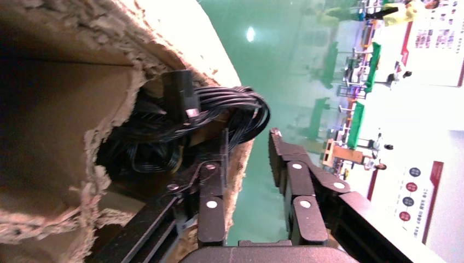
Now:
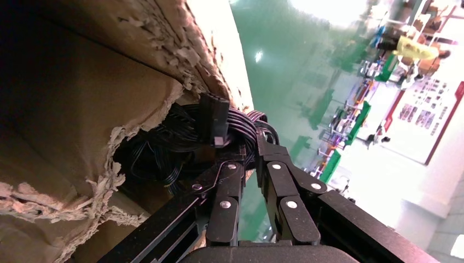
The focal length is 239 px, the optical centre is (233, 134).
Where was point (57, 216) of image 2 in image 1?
[41, 231]
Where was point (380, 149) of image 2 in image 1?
[403, 85]
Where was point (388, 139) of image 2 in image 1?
[410, 73]
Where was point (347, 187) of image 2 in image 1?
[380, 134]
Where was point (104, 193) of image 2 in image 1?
[91, 198]
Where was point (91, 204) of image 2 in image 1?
[80, 212]
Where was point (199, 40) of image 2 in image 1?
[112, 2]
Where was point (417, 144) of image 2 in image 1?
[444, 68]
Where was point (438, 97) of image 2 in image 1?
[453, 11]
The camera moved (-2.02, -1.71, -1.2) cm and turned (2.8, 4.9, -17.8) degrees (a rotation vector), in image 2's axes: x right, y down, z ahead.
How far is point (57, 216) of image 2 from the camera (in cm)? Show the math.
In image 1: (41, 231)
Lens distortion: small
Corrected for the turn = (41, 231) rotated by (-2.8, -4.9, 17.8) degrees = (-24, 180)
Parallax in x = -24 - 57 = -81 px
Pixels from centre = -24 - 233 = -257 px
Depth = (focal length * move right - pixels from centre * move ahead) / parallax = (239 * (-2.02) - (-257) * (-1.2)) / (-81) = (-482.78 - 308.4) / (-81) = -791.18 / (-81) = 9.8 cm
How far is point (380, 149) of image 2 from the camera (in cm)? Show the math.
In image 1: (403, 85)
Lens distortion: small
Corrected for the turn = (403, 85) rotated by (-2.8, -4.9, 17.8) degrees = (378, 147)
Parallax in x = 378 - 380 = -2 px, too small to triangulate
Depth by eye ~ 612.6 cm
